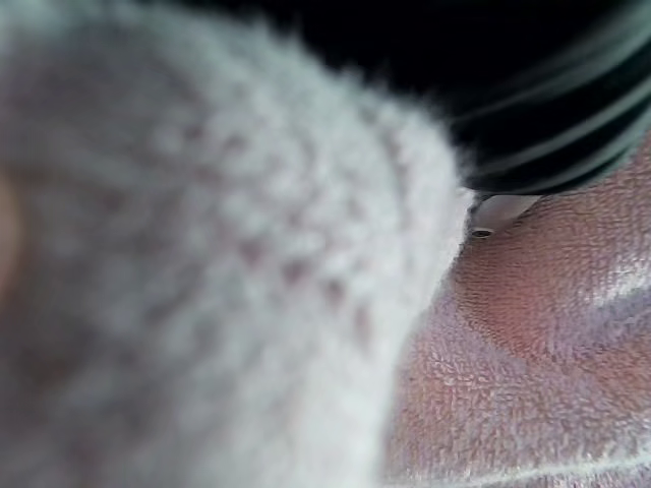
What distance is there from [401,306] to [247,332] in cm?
2.4

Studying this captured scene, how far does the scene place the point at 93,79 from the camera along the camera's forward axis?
3.3cm

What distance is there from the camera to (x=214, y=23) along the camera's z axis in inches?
1.46

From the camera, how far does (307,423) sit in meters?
0.04

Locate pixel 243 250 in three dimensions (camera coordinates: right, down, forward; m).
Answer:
(-0.011, 0.000, 0.037)

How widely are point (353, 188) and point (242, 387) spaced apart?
29 mm

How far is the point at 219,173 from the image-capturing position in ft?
0.12

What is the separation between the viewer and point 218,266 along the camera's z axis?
1.41 inches

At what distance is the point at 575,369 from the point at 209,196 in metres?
0.09

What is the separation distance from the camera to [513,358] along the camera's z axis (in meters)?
0.08

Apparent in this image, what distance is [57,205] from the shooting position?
0.03 meters

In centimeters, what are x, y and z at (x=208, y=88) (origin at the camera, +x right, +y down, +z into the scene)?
(-1.5, -1.9, 3.6)

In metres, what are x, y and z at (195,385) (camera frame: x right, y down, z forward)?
(-0.015, 0.015, 0.033)

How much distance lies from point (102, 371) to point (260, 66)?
3.9cm

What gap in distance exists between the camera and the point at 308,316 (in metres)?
0.04

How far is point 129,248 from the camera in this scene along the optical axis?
3.3 cm

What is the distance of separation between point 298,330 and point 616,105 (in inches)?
2.19

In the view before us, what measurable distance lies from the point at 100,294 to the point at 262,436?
0.02 meters
